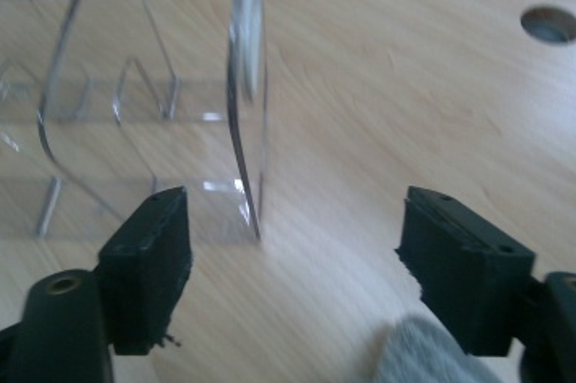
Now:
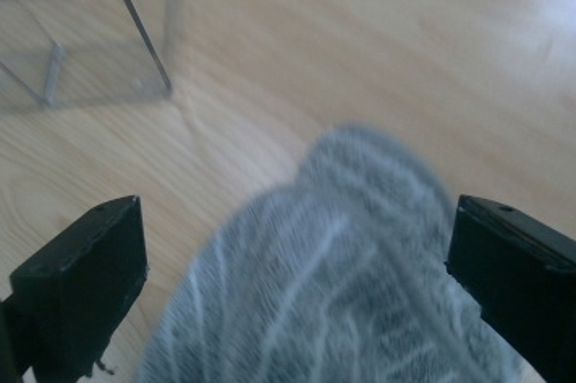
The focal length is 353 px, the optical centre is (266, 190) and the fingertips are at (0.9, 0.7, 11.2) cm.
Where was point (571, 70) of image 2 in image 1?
out of view
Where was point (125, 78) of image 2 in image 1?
[217, 219]
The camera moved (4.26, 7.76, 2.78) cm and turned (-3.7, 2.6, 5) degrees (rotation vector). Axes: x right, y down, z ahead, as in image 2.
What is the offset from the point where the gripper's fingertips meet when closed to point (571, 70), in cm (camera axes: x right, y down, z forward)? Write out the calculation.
In image 1: out of view, so can't triangulate
Depth by eye ≈ 20.5 cm
Right of the camera ≈ 17.9 cm
Down from the camera ≈ -7.0 cm
Offset = (right, down, depth) - fingertips = (17.9, -7.0, 20.5) - (0.9, 0.7, 11.2) = (17.0, -7.7, 9.3) cm
Is that point where the fingertips would close? no
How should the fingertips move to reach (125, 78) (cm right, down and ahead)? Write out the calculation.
In image 1: (217, 219)
Lens distortion: small
Without the rotation = (217, 219) rotated by (3.7, -2.6, -5) degrees = (203, 201)
Shift in y = 201 - 78 = 123 px
Pixels from centre = 201 - 190 = 11 px
Depth = (focal length · move down - pixels from centre · move ahead) / shift = (353 · 7.76 - 11 · 2.78) / 123 = (2739.28 - 30.58) / 123 = 2708.7 / 123 = 22.0 cm
Right of the camera = (x - centre x) · depth / focal length = (125 - 266) · 22.0 / 353 = -8.8 cm
Down from the camera = (y - centre y) · depth / focal length = (78 - 190) · 22.0 / 353 = -7.0 cm
Offset = (right, down, depth) - fingertips = (-8.8, -7.0, 22.0) - (0.9, 0.7, 11.2) = (-9.7, -7.7, 10.8) cm
Is that point where the fingertips would close? no
